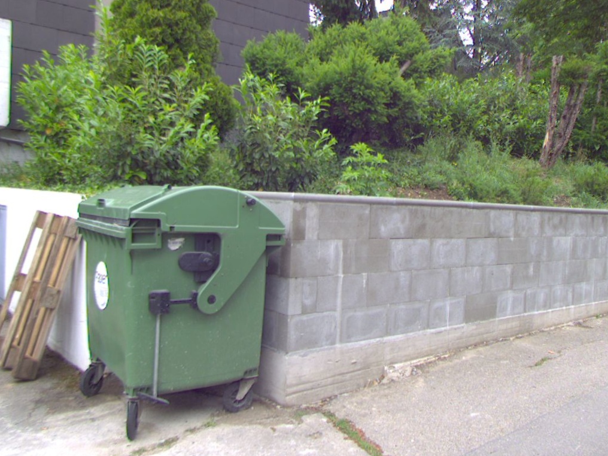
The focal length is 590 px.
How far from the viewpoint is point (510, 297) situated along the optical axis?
5.67 metres

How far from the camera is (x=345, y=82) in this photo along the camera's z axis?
6848 mm

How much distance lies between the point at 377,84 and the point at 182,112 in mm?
2513

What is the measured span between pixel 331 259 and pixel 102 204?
1.59m

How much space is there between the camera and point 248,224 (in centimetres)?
371

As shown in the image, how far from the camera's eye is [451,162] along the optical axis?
8177 mm

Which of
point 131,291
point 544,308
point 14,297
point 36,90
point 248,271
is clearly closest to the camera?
point 131,291

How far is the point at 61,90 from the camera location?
6601mm

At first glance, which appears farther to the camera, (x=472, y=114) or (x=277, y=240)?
(x=472, y=114)

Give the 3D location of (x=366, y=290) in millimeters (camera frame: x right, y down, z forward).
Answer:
(482, 459, 4519)

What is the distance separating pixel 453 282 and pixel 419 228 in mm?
641

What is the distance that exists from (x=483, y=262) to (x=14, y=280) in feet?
13.3

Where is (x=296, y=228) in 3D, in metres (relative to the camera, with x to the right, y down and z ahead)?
(-0.05, 0.00, 4.08)

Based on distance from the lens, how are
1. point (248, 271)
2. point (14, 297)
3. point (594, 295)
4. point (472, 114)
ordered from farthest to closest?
point (472, 114) > point (594, 295) > point (14, 297) > point (248, 271)

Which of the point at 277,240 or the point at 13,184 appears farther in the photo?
the point at 13,184

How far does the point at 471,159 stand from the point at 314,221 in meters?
5.63

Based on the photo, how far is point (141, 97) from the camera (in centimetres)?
548

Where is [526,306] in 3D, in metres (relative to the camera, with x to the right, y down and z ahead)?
(2.24, 0.75, 5.87)

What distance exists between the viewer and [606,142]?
12241 millimetres

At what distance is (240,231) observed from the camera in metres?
3.70

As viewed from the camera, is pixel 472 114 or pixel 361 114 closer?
pixel 361 114

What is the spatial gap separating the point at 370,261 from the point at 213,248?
4.53 feet

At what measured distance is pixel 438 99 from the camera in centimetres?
1018
